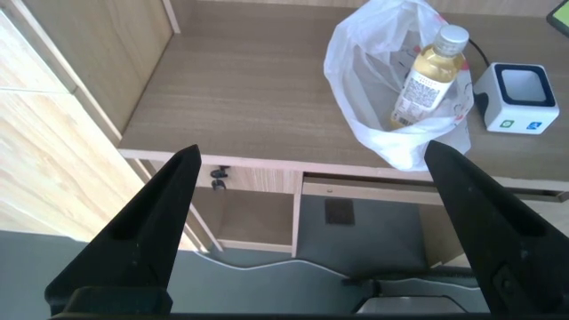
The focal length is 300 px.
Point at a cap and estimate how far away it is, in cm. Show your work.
Position in the image: (451, 39)
Opposite edges: (444, 55), (458, 26)
Apparent span = √((458 - 444)² + (55 - 26)²) = 32 px
True span ≈ 4.1 cm
Depth = focal length · true span / apparent span = 300 · 4.1 / 32 = 38.4 cm
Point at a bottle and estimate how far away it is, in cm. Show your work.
Position in the image: (439, 60)
Opposite edges: (410, 68), (447, 88)
Apparent span = √((447 - 410)² + (88 - 68)²) = 42 px
True span ≈ 5.8 cm
Depth = focal length · true span / apparent span = 300 · 5.8 / 42 = 41.4 cm
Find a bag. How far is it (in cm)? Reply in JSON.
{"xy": [380, 36], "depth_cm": 59.4}
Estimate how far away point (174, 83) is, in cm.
57.9
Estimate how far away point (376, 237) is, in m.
1.135
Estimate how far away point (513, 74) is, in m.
0.509
